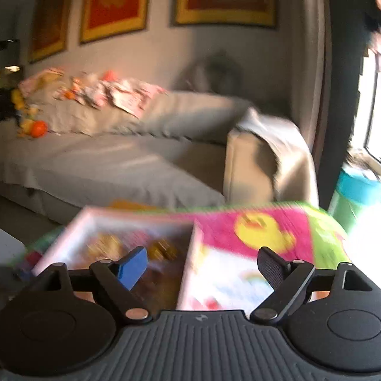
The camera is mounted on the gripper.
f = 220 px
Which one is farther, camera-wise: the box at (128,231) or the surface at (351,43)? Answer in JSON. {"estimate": "surface at (351,43)"}
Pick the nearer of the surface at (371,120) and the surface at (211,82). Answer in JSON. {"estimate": "surface at (211,82)"}
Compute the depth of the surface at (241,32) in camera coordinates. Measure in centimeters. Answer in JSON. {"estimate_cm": 110.0}
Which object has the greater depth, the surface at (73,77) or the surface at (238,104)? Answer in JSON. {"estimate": "surface at (73,77)"}
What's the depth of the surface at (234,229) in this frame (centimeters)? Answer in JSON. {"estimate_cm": 42.1}
